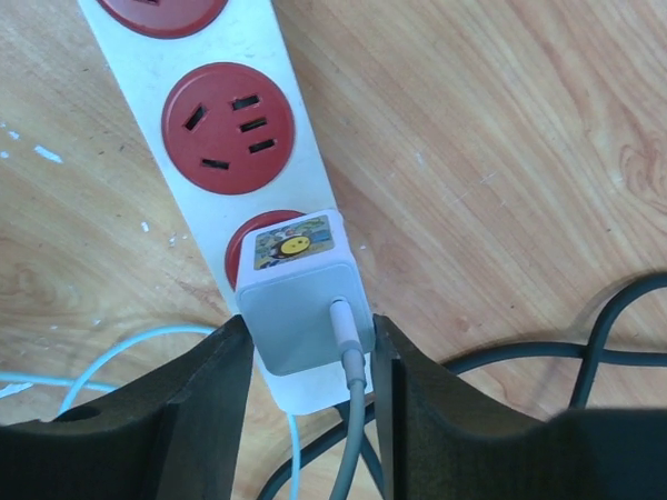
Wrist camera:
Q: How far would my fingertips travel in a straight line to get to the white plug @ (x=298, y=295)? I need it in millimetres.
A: Around 30 mm to the white plug @ (x=298, y=295).
